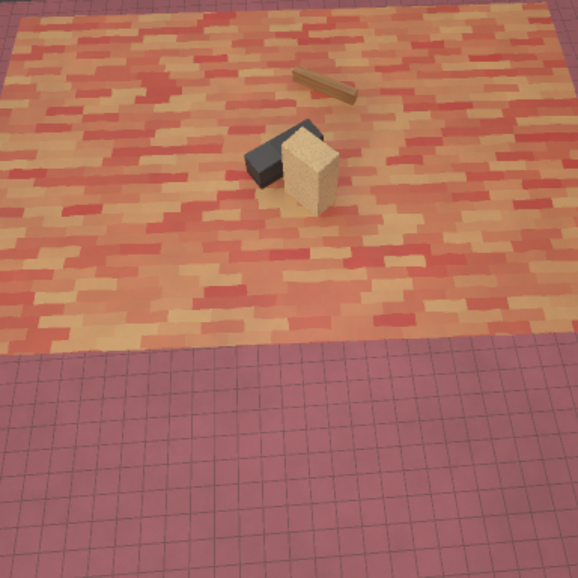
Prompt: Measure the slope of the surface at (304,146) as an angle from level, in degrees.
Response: 0 deg.

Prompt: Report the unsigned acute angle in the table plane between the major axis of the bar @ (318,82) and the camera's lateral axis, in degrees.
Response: 29 deg.

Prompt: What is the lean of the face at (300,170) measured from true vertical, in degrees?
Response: 1 deg.

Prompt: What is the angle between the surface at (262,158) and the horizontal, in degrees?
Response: 1 deg.

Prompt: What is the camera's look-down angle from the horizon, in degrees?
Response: 67 deg.

